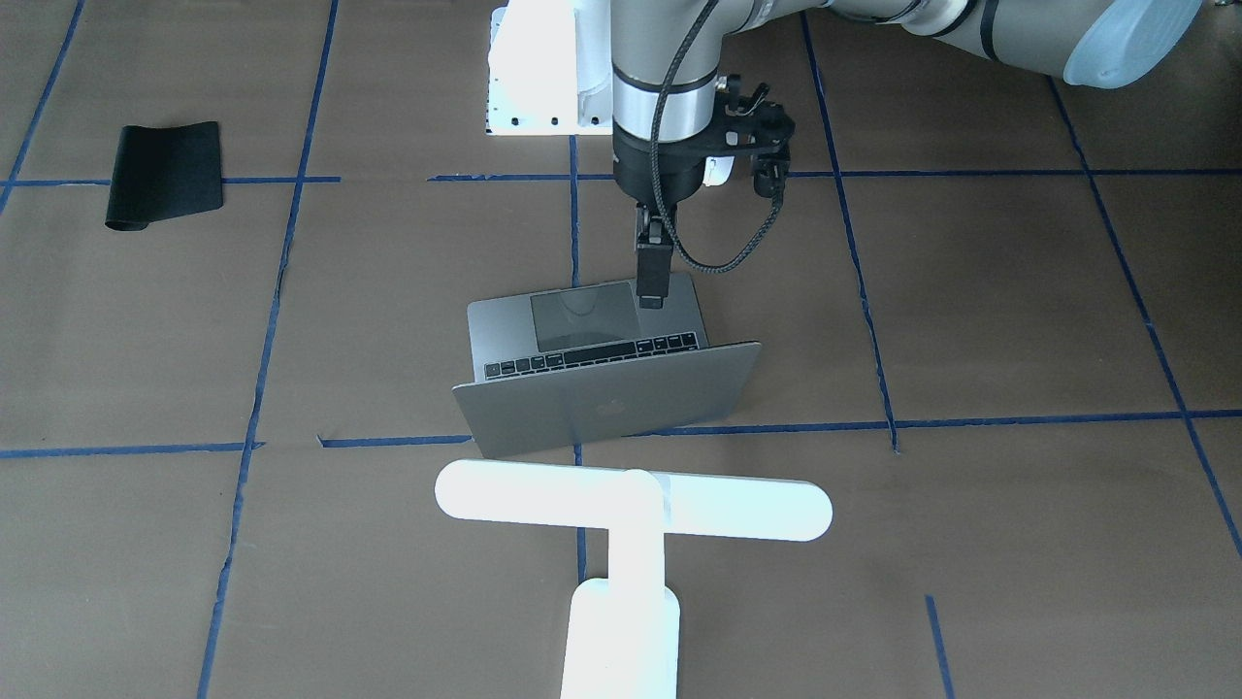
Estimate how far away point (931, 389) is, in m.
0.882
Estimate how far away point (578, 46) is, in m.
0.945
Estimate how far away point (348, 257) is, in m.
0.924
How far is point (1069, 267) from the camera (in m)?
0.974
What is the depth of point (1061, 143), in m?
1.070
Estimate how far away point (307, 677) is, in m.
0.715
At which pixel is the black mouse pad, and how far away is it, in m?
(169, 171), 0.970 m
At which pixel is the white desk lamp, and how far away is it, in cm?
(622, 627), 42.3 cm
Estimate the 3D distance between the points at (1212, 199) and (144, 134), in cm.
162.5
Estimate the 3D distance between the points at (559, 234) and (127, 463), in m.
0.605
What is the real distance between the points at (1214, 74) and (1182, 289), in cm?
46.9
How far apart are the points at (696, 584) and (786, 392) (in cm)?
27.1
